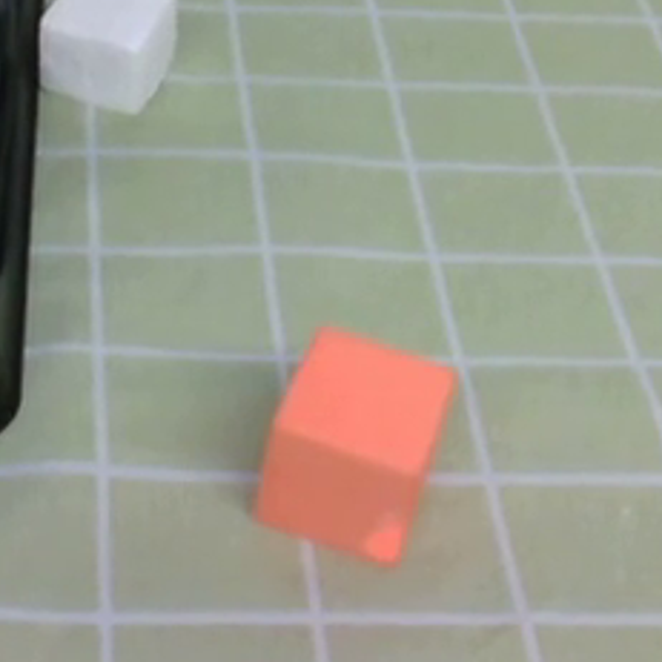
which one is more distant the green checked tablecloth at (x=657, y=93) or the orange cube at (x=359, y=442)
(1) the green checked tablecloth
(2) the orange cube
1
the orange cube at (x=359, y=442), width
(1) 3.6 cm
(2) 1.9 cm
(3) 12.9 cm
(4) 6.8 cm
1
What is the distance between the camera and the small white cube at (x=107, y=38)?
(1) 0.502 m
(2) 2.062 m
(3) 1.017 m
1
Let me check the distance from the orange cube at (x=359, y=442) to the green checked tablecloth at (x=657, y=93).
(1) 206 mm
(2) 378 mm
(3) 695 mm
1
